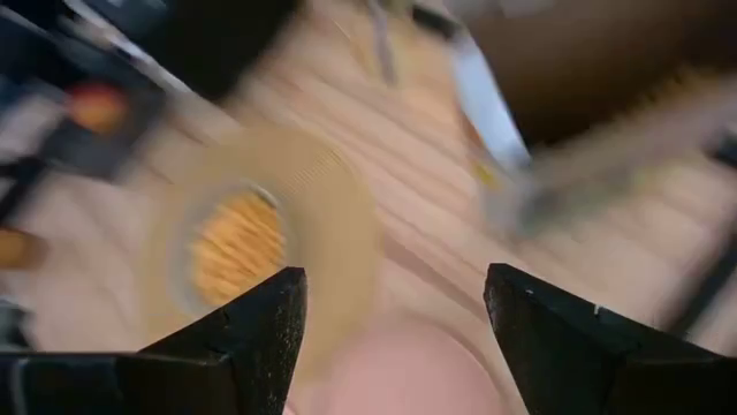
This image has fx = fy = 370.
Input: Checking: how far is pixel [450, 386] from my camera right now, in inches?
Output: 15.4 in
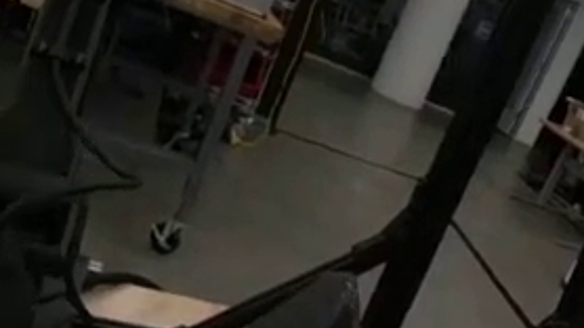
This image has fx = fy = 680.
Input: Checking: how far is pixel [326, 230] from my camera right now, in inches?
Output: 145.8 in
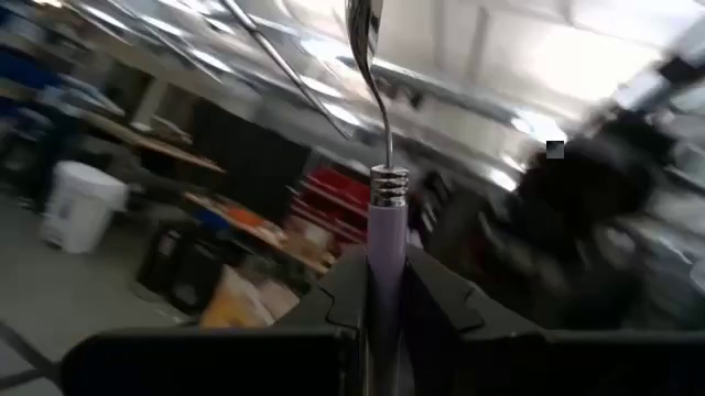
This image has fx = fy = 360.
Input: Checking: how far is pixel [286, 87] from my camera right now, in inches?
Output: 192.9 in
